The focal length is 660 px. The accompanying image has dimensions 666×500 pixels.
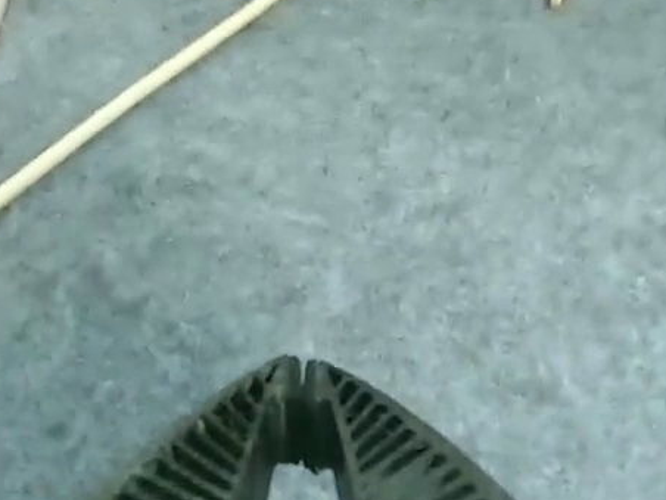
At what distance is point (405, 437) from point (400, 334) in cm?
8.7

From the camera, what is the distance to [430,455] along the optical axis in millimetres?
99

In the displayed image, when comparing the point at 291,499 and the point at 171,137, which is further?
the point at 171,137

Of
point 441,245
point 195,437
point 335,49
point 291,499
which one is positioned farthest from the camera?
point 335,49

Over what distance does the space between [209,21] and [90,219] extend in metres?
0.09

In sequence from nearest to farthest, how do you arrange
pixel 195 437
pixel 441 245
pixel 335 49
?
pixel 195 437 → pixel 441 245 → pixel 335 49

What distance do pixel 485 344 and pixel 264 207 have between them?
0.08m

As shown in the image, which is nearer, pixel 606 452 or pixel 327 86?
pixel 606 452

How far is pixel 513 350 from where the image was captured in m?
0.19

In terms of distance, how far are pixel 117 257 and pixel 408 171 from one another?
0.10m

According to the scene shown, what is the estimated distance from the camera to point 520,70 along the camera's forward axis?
235 mm

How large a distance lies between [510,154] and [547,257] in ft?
0.13

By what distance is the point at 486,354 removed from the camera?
0.618 ft

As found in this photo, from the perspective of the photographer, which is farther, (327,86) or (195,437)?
(327,86)

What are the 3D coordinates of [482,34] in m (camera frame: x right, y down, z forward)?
(0.055, -0.079, 0.243)

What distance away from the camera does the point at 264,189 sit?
0.21 meters

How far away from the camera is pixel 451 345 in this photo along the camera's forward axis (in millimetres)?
190

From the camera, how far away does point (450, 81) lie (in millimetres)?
233

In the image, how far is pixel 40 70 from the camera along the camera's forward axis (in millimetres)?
238

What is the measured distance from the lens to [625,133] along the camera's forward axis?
0.728 feet

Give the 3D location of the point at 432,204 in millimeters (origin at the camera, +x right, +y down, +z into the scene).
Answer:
(32, -15, 211)

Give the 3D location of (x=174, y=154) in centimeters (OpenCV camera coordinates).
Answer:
(-5.2, -3.2, 22.1)
